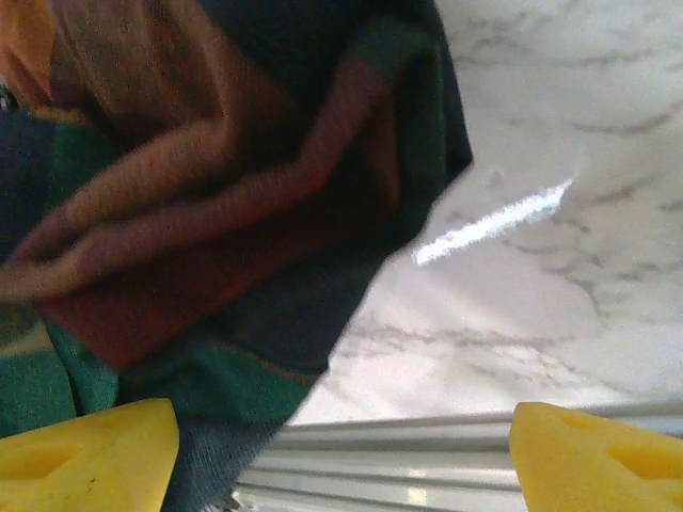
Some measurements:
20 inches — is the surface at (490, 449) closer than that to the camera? Yes
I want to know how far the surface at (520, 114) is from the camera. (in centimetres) 9.9 centimetres
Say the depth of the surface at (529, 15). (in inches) 3.4 inches
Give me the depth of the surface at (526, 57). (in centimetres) 9.1 centimetres
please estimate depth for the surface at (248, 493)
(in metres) 0.433 metres
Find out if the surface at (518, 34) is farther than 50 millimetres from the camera Yes
